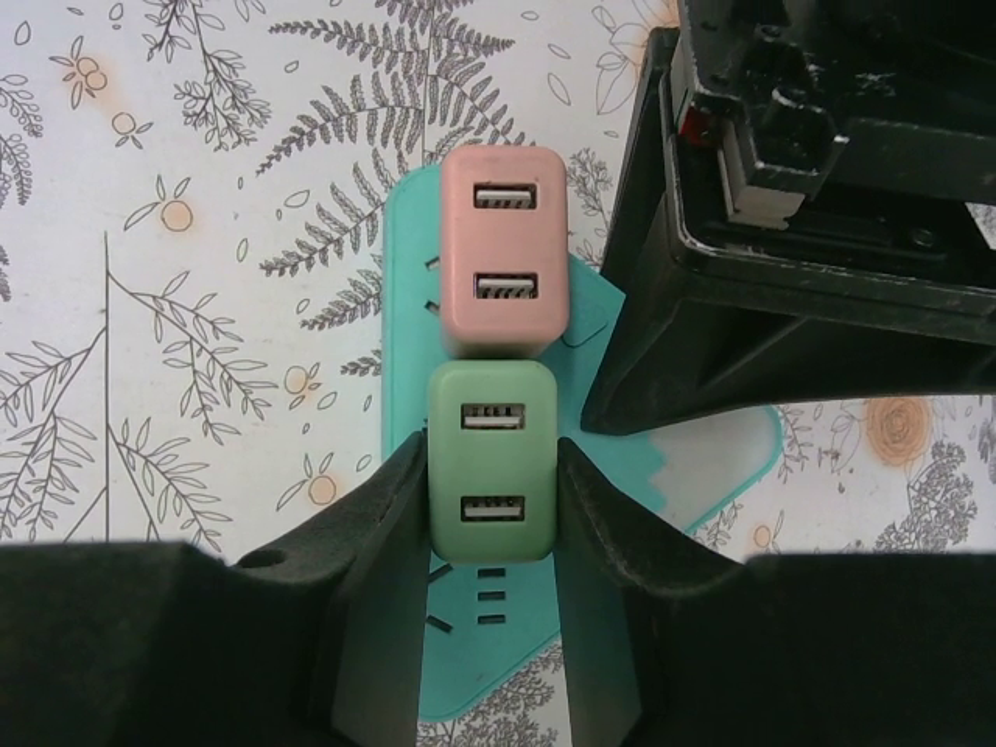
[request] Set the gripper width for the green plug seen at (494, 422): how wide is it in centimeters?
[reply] ~2.5 centimeters
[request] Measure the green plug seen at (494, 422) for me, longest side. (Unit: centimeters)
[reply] ~3.9 centimeters
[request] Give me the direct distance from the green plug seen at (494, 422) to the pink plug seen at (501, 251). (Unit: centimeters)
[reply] ~3.4 centimeters
